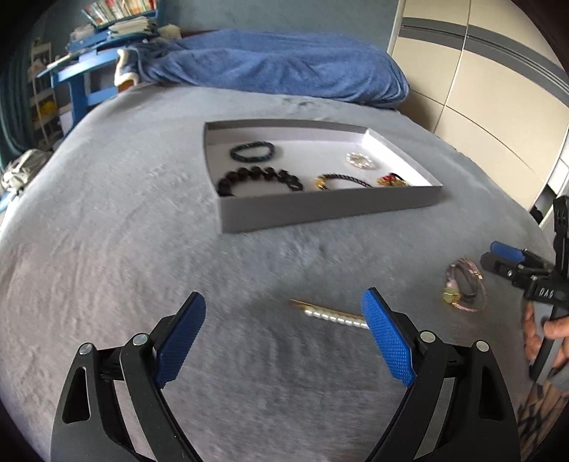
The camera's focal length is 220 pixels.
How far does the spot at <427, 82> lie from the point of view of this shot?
I'd estimate 110.5 cm.
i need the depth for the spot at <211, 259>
Looks like 15.4 cm.
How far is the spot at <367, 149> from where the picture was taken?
I'd estimate 36.4 cm.
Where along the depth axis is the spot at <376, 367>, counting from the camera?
Somewhere near 11.1 cm.
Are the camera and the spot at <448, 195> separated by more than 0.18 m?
yes
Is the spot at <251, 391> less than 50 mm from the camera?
no
